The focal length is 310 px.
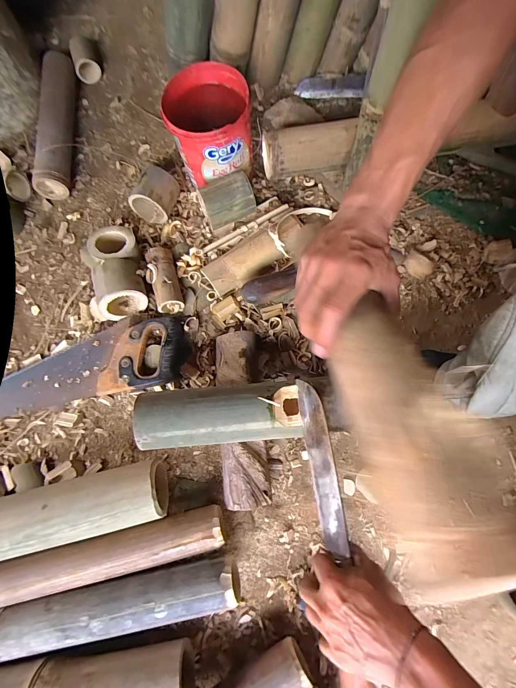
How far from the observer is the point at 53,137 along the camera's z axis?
60.3 centimetres

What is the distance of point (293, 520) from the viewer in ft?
1.623

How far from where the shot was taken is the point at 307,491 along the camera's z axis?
1.661 ft

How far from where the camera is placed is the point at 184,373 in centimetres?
53.8

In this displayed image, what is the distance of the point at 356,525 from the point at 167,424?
33.6 centimetres

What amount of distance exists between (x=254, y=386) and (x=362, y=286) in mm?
226

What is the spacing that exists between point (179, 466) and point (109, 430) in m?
0.134

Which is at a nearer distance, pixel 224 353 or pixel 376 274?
pixel 376 274

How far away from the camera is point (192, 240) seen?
579mm

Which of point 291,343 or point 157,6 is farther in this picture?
point 157,6

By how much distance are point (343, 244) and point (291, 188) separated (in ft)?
1.328

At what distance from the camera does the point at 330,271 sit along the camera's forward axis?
0.282m

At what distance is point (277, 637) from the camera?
0.452 meters

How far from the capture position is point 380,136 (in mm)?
286

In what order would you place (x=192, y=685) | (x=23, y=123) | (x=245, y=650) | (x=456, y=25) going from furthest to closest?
(x=23, y=123) → (x=245, y=650) → (x=192, y=685) → (x=456, y=25)

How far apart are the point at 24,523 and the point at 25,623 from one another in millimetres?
130

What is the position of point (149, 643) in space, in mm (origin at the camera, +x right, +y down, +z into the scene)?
(-147, 409, 427)

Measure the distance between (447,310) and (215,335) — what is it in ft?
1.387

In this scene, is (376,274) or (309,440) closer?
(376,274)

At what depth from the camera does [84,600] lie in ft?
1.388

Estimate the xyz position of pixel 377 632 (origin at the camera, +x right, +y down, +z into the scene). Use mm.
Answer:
(108, 260, 283)

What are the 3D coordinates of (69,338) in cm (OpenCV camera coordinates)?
(-33.5, -0.9, 55.8)

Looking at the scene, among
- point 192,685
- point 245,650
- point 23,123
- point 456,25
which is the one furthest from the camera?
point 23,123
